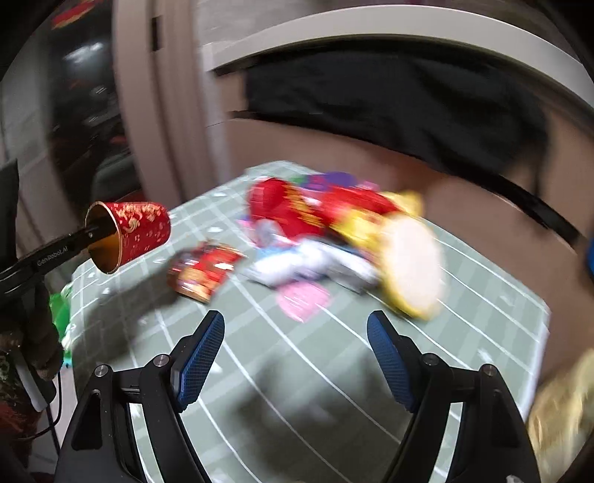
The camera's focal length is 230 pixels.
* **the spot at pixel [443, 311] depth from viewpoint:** 0.204m
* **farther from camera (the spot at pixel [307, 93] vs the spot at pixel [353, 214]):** The spot at pixel [307, 93]
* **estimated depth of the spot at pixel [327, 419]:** 0.141m
